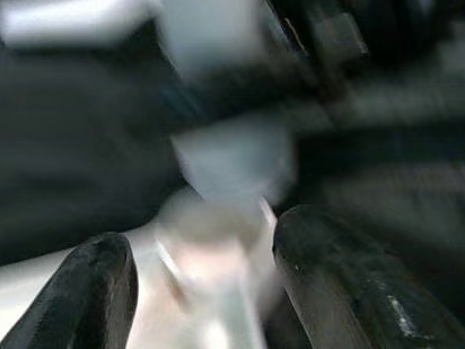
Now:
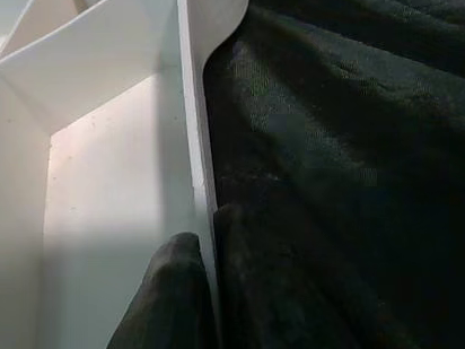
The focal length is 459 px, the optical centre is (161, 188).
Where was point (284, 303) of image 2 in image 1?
on the gripper
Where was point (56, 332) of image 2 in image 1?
out of view
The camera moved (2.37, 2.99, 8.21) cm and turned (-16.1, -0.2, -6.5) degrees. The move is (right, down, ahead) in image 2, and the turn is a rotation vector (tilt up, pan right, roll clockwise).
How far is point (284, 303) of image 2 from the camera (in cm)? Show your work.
Match in image 1: it moves with the camera, so can't triangulate
Depth by eye ≈ 6.4 cm
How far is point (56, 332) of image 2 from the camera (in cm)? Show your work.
Match in image 1: out of view, so can't triangulate
Depth by eye ≈ 12.4 cm
